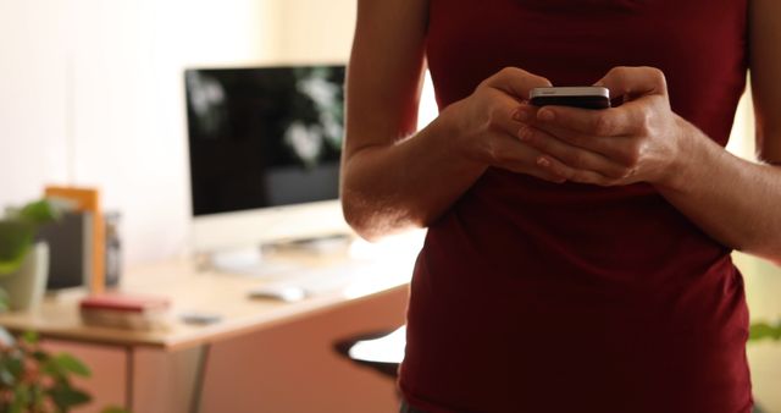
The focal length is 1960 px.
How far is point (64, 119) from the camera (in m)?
4.38
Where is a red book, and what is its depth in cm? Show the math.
Pixel: (125, 310)
Edges: (79, 308), (165, 312)
Apparent size = √((165 − 79)² + (312 − 308)²) = 86 px
Physical size ≈ 16.5 cm
Distance = focal length × physical size / apparent size = 1960 × 16.5 / 86 = 376.0 cm
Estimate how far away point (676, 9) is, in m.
2.48
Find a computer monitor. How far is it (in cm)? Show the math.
Pixel: (265, 153)
Edges: (250, 246), (277, 67)
Apparent size = √((277 − 250)² + (246 − 67)²) = 181 px
Physical size ≈ 41.8 cm
Distance = focal length × physical size / apparent size = 1960 × 41.8 / 181 = 452.6 cm
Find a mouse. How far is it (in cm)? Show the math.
Pixel: (278, 293)
Edges: (249, 292), (305, 293)
Apparent size = √((305 − 249)² + (293 − 292)²) = 56 px
Physical size ≈ 11.8 cm
Distance = focal length × physical size / apparent size = 1960 × 11.8 / 56 = 413.0 cm
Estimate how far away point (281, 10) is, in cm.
526.1
